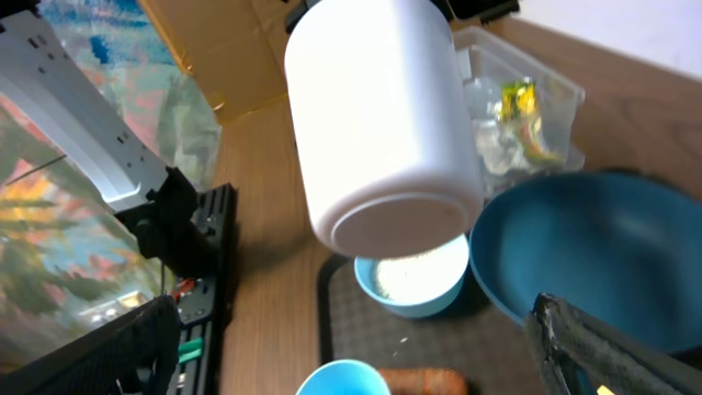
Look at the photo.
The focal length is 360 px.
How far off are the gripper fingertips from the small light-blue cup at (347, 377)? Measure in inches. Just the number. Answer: 8.3
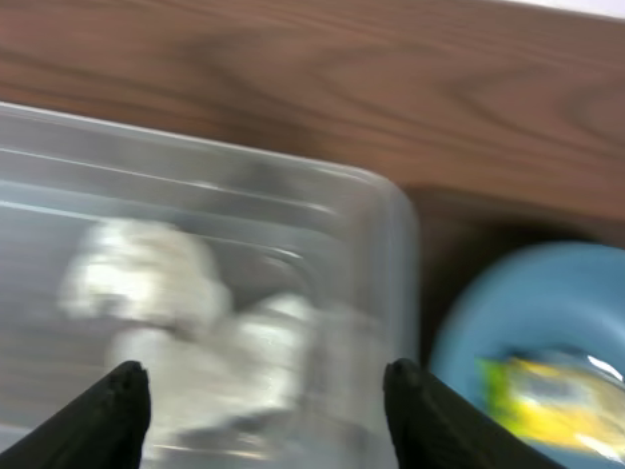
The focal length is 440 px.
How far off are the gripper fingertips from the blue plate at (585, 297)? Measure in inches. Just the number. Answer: 10.3
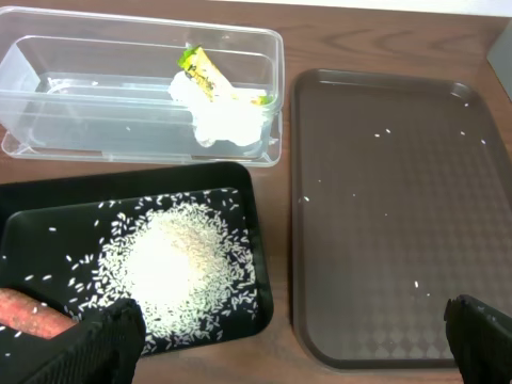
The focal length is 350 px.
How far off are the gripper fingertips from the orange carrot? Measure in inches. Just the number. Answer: 13.2
